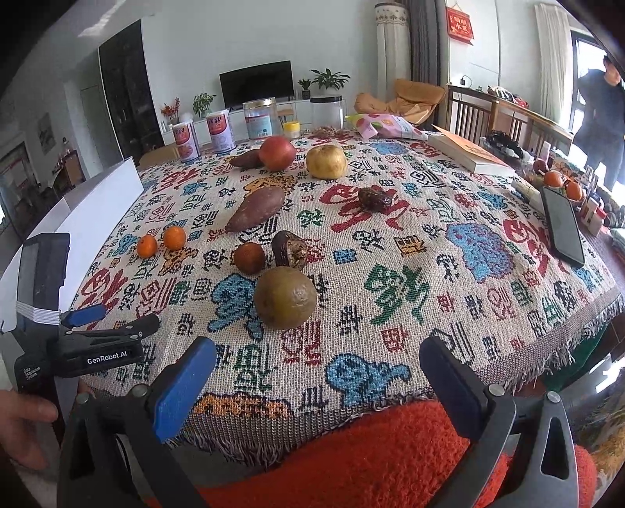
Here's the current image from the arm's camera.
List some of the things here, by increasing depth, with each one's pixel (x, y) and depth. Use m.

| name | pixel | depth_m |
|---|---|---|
| brown round fruit | [284, 298] | 0.166 |
| dark brown dried date | [288, 249] | 0.213 |
| brown round fruit | [249, 258] | 0.226 |
| brown round fruit | [147, 246] | 0.266 |
| brown round fruit | [174, 237] | 0.267 |
| purple sweet potato | [261, 204] | 0.284 |
| dark brown dried date | [370, 199] | 0.287 |
| yellow apple | [329, 161] | 0.347 |
| brown round fruit | [276, 153] | 0.386 |
| dark brown dried date | [250, 159] | 0.434 |
| white purple can | [219, 126] | 0.519 |
| white purple can | [185, 136] | 0.527 |
| clear plastic jar | [327, 111] | 0.529 |
| clear plastic jar | [262, 122] | 0.540 |
| clear plastic jar | [291, 129] | 0.567 |

